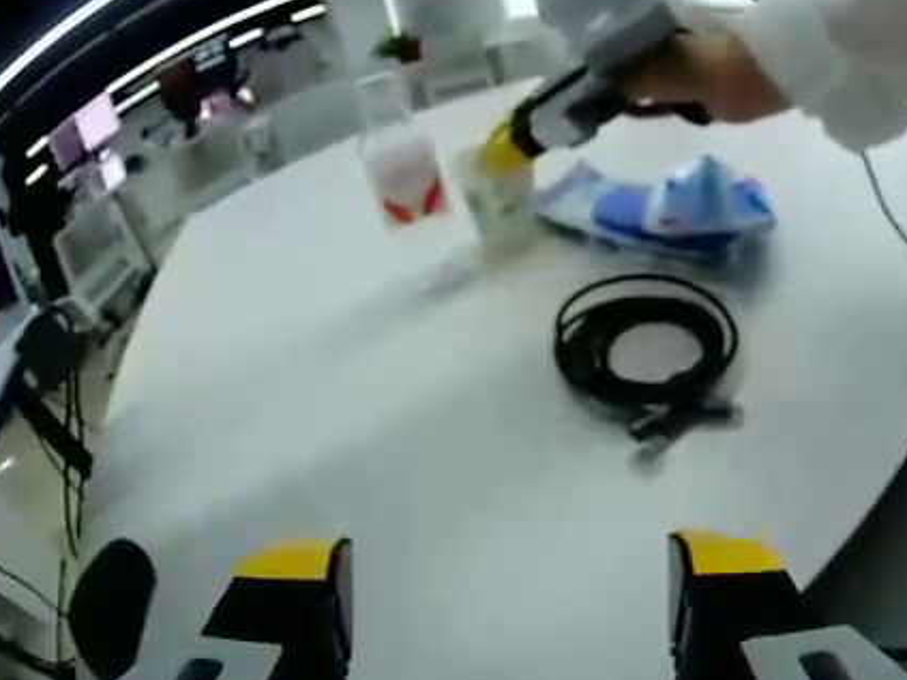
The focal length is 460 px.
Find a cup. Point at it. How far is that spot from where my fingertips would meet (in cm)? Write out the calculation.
Where the fingertips would meet: at (488, 522), depth ≈ 12.4 cm
Cup: at (498, 198), depth ≈ 35.3 cm
Forward = object depth − fingertip depth = 35.3 − 12.4 = 22.9 cm
Right of the fingertips ≈ 0.4 cm
Down from the fingertips ≈ -16.9 cm
Distance = √(forward² + right² + down²) = √(22.9² + 0.4² + (-16.9)²) = 28.5 cm
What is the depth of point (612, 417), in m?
0.238
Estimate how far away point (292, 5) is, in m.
3.884
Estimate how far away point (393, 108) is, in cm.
28.6
